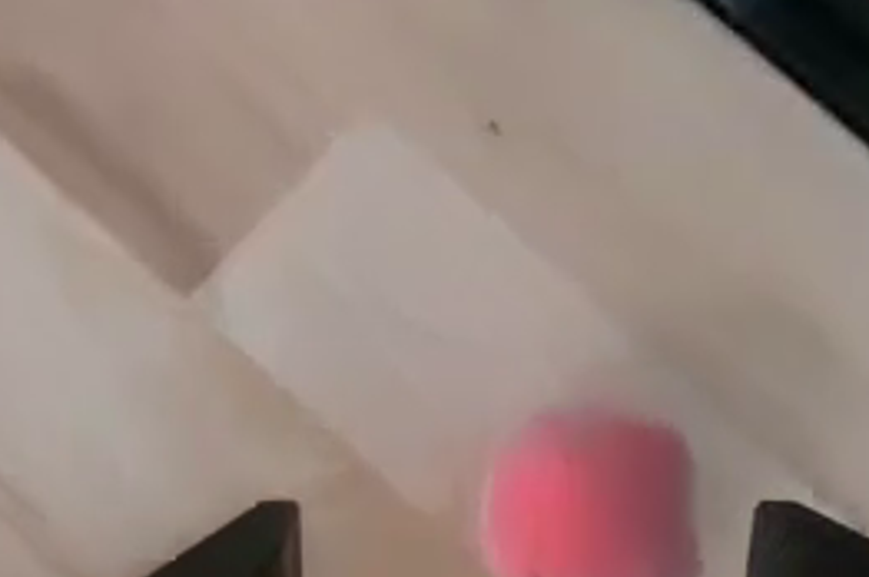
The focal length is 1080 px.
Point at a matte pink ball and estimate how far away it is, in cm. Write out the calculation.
Position in the image: (592, 548)
Edge pixels: (482, 517), (691, 517)
Apparent span = 691 - 482 = 209 px
Real span ≈ 3.1 cm
Distance = focal length * real span / apparent span = 1080 * 3.1 / 209 = 16.0 cm
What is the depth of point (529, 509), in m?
0.154
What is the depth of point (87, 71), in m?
0.176
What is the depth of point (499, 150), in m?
0.177
